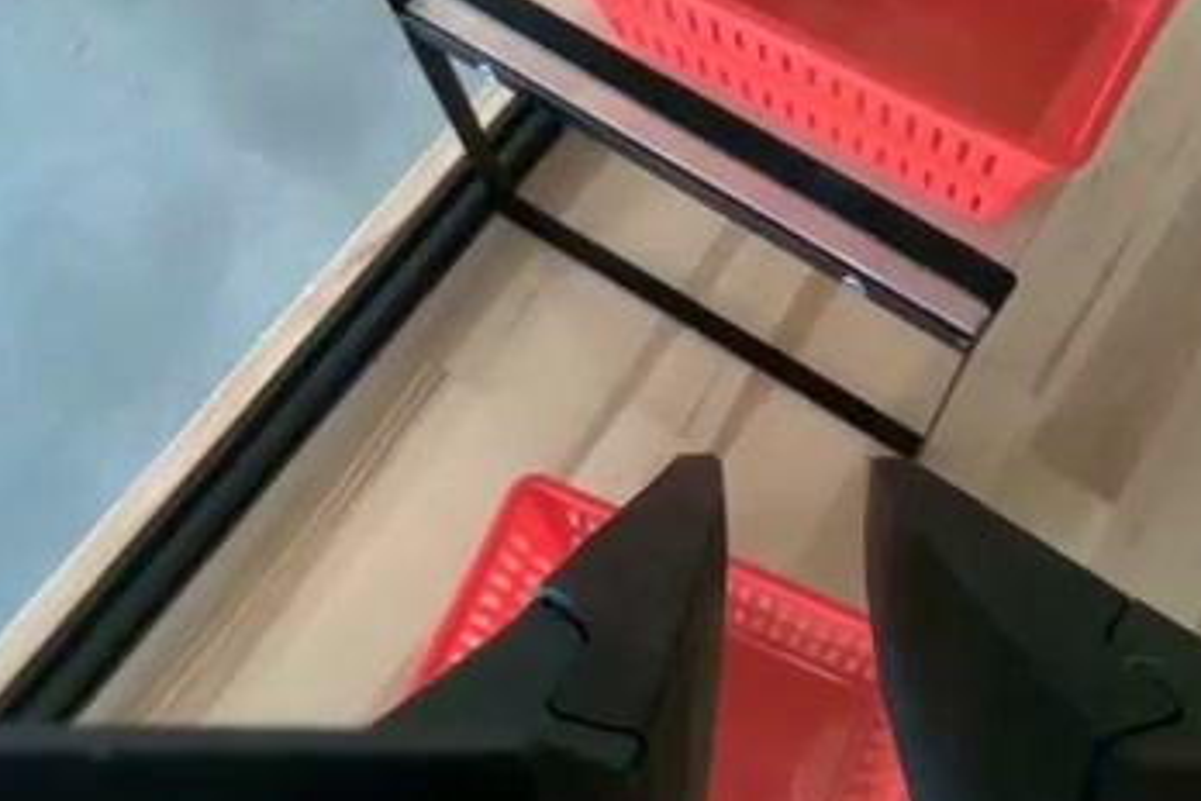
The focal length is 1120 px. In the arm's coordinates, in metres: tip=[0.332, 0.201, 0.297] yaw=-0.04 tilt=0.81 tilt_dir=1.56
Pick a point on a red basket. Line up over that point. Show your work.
Red basket: pixel (809, 785)
Going straight down, the gripper lands at: (774, 767)
Gap right in the picture ≈ 0.012 m
Gap up in the picture ≈ -0.006 m
Picture right, in the arm's axes = (cos(yaw), sin(yaw)) = (cos(-0.04), sin(-0.04)) = (0.999, -0.040)
Picture up, in the arm's axes = (-sin(yaw), cos(yaw)) = (0.040, 0.999)
Move = gap right × picture right + gap up × picture up = 0.012 × (0.999, -0.040) + (-0.006) × (0.040, 0.999) = (0.012, -0.006) m
New position = tip + move = (0.332, 0.201) + (0.012, -0.006) = (0.344, 0.195) m
Length of the move = √(0.012² + (-0.006)²) = 0.013 m
Already lined up (within 0.02 m)? 0.013 < 0.02, so yes
